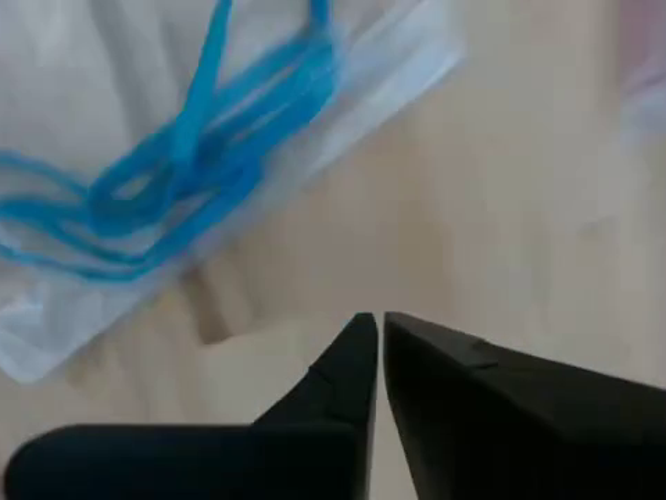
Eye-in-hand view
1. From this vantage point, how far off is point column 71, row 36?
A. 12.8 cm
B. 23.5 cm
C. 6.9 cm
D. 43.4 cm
A. 12.8 cm
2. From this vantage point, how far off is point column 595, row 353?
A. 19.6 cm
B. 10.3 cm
A. 19.6 cm
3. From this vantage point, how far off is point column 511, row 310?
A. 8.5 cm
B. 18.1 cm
B. 18.1 cm
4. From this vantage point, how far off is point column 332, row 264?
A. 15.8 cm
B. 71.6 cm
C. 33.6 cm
A. 15.8 cm
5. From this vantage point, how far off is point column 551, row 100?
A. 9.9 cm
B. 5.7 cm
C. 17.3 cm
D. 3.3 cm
C. 17.3 cm
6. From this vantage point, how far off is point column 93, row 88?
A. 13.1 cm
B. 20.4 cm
A. 13.1 cm
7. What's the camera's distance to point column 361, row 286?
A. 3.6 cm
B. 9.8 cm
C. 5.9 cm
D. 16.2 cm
D. 16.2 cm
